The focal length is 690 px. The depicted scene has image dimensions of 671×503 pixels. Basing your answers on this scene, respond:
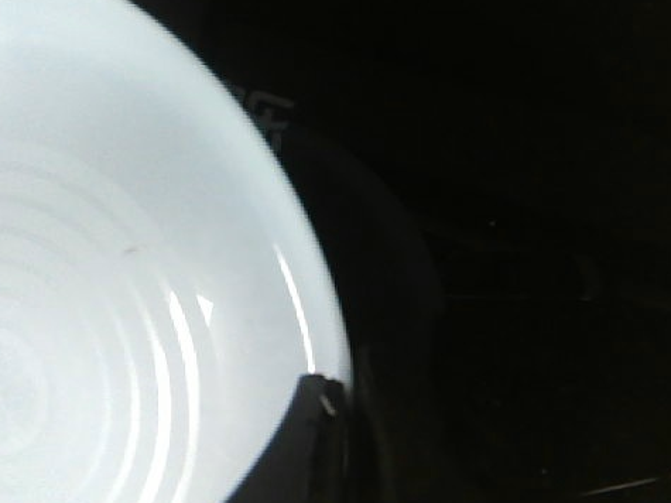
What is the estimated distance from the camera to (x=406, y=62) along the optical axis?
180 millimetres

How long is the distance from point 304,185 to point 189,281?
5.4cm

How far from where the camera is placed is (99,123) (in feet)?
0.46

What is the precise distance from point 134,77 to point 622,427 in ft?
0.44

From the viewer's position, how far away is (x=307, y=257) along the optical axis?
4.94 inches

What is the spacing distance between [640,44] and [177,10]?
0.402ft

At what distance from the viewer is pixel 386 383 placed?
10.8 cm

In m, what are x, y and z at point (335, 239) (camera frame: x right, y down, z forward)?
(0.000, -0.003, 0.184)

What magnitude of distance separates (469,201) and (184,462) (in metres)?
0.09

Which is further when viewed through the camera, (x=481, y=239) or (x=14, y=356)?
(x=481, y=239)

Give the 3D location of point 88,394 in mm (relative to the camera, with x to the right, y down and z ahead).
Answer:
(-51, 30, 146)

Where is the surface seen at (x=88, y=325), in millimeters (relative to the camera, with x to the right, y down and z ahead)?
(-52, 15, 146)

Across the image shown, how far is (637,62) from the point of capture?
0.551 ft

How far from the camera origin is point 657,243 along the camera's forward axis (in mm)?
165

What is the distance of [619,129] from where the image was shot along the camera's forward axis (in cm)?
16.8

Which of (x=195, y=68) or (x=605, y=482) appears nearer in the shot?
(x=195, y=68)

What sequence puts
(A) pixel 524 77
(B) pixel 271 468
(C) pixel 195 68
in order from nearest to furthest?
(B) pixel 271 468
(C) pixel 195 68
(A) pixel 524 77

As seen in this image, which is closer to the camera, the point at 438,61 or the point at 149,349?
the point at 149,349

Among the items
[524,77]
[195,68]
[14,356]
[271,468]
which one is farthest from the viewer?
[524,77]

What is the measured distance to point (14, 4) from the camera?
13.4cm

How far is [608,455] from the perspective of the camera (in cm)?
16.6

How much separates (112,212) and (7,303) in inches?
1.22
